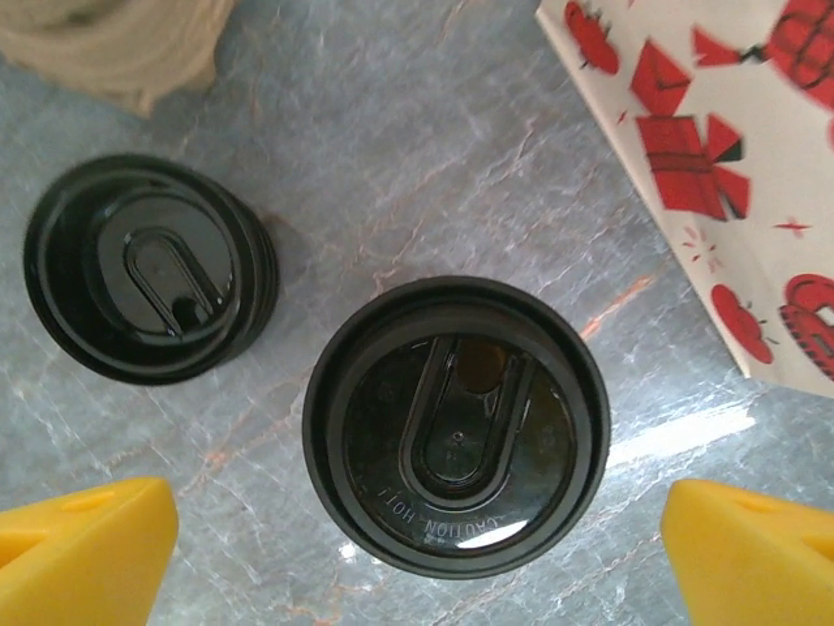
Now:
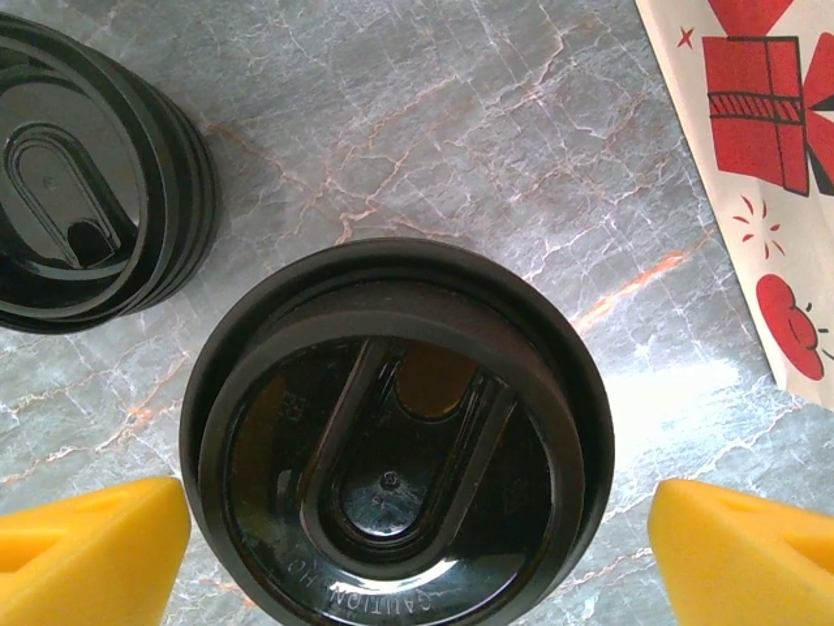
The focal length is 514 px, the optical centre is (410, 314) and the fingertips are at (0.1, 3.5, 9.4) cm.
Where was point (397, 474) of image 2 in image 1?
[462, 433]
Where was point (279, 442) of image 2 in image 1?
[380, 419]
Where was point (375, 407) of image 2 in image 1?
[442, 388]
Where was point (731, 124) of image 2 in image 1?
[666, 175]
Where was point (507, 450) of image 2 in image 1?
[536, 406]
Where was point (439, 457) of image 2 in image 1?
[489, 418]
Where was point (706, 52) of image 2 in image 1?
[638, 127]
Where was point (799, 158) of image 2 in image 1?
[715, 196]
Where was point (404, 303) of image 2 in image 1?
[457, 311]
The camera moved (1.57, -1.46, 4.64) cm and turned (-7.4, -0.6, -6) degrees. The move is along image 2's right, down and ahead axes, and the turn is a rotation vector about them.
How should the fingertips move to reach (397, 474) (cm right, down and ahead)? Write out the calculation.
In image 1: (462, 433)
Lens distortion: small
Corrected for the turn = (462, 433) rotated by (7.4, 0.6, 6) degrees = (457, 370)
Parallax in y = 370 − 474 = -104 px
Pixels from centre = 370 − 314 = 56 px
Depth = (focal length × move down − pixels from centre × move ahead) ÷ parallax = (514 × (-1.46) − 56 × 4.64) ÷ (-104) = (-750.44 − 259.84) ÷ (-104) = -1010.28 ÷ (-104) = 9.7 cm
Right of the camera = (x − centre x) × depth ÷ focal length = (397 − 410) × 9.7 ÷ 514 = -0.2 cm
Down from the camera = (y − centre y) × depth ÷ focal length = (474 − 314) × 9.7 ÷ 514 = 3.0 cm
Offset = (right, down, depth) − fingertips = (-0.2, 3.0, 9.7) − (0.1, 3.5, 9.4) = (-0.3, -0.5, 0.3) cm
If I closed now, would that point be between the fingertips? maybe
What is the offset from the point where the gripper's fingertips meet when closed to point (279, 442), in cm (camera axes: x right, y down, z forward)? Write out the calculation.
In image 1: (380, 419)
Lens distortion: small
Corrected for the turn = (380, 419) rotated by (7.4, 0.6, 6) degrees = (379, 348)
Parallax in x = 379 − 279 = 100 px
Pixels from centre = 379 − 410 = -31 px
Depth = (focal length × move right − pixels from centre × move ahead) ÷ parallax = (514 × 1.57 − (-31) × 4.64) ÷ 100 = (806.98 − (-143.84)) ÷ 100 = 950.82 ÷ 100 = 9.5 cm
Right of the camera = (x − centre x) × depth ÷ focal length = (279 − 410) × 9.5 ÷ 514 = -2.4 cm
Down from the camera = (y − centre y) × depth ÷ focal length = (442 − 314) × 9.5 ÷ 514 = 2.4 cm
Offset = (right, down, depth) − fingertips = (-2.4, 2.4, 9.5) − (0.1, 3.5, 9.4) = (-2.5, -1.1, 0.1) cm
If I closed now, would that point be between the fingertips? maybe
